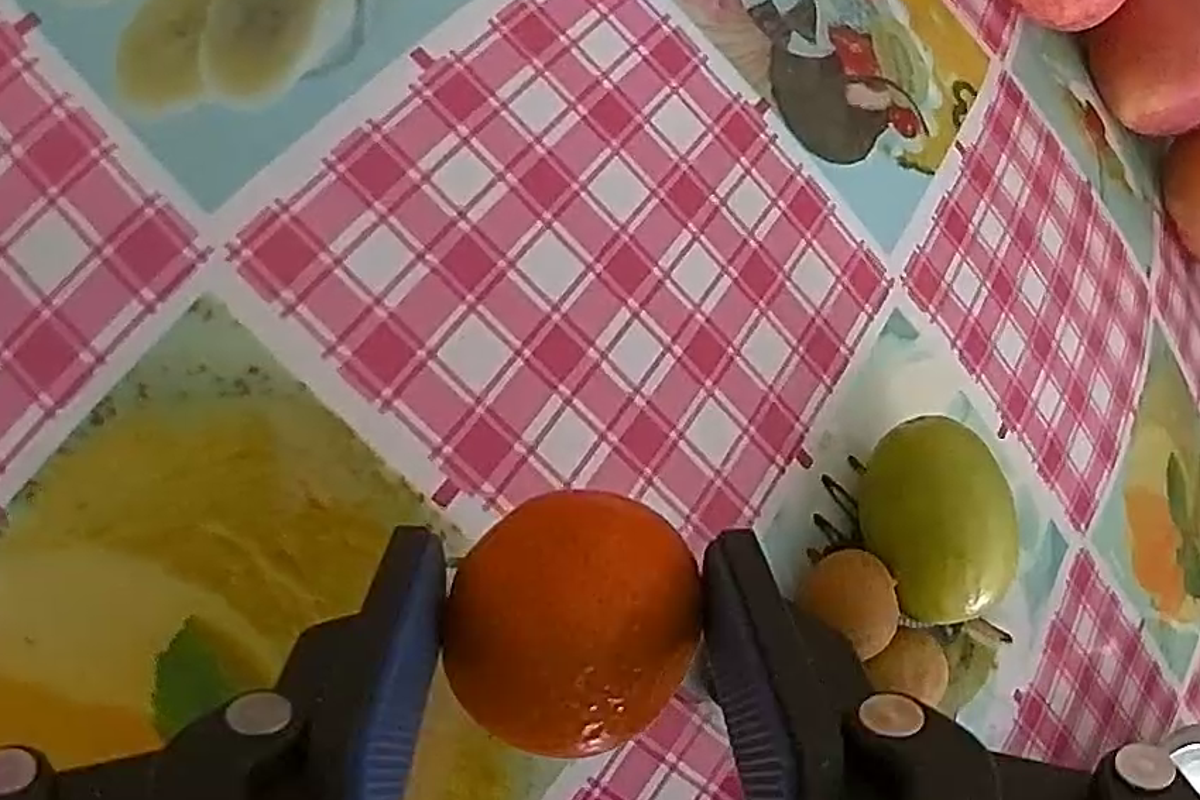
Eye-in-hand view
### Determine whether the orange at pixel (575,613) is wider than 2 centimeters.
yes

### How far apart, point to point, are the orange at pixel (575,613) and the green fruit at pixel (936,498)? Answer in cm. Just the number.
11.4

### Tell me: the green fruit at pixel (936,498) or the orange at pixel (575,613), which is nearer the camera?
orange

